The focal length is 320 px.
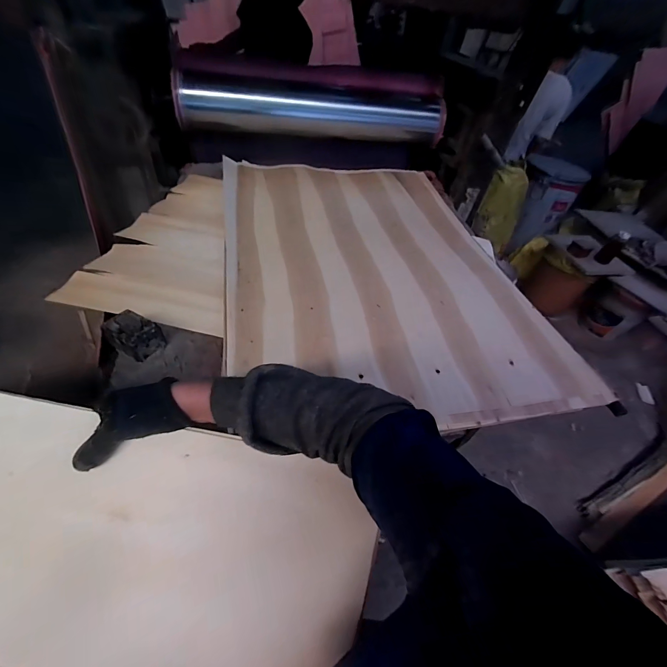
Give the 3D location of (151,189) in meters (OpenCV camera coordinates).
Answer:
(-0.731, -0.579, 1.287)

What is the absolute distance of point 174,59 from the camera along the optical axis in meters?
1.247

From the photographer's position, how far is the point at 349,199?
128.8 centimetres

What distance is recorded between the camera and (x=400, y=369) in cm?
74.8

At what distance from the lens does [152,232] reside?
104.0 cm

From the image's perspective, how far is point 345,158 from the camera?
1723 millimetres

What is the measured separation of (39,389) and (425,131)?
2.330 metres

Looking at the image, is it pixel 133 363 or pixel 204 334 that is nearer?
pixel 133 363

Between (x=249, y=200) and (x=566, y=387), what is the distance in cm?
117.3

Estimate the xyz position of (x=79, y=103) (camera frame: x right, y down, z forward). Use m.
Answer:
(-0.850, -0.770, 1.073)

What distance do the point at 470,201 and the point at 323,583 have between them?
1.769 meters

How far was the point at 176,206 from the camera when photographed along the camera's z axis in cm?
117.2

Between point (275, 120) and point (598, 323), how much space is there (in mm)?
2314

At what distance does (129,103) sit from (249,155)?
606 mm

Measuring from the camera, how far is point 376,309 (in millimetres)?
872

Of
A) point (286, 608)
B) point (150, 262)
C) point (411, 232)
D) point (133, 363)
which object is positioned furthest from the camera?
point (411, 232)

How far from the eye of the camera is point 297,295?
87.4 cm

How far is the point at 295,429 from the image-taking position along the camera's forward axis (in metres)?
0.332

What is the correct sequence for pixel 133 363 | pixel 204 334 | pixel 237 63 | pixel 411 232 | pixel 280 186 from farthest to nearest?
pixel 237 63
pixel 280 186
pixel 411 232
pixel 204 334
pixel 133 363

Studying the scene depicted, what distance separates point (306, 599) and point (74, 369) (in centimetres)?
190.7

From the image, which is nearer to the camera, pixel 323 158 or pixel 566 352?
pixel 566 352

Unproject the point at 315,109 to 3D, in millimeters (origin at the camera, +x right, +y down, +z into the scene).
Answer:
(-87, -1076, 1542)

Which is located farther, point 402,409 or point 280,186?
point 280,186
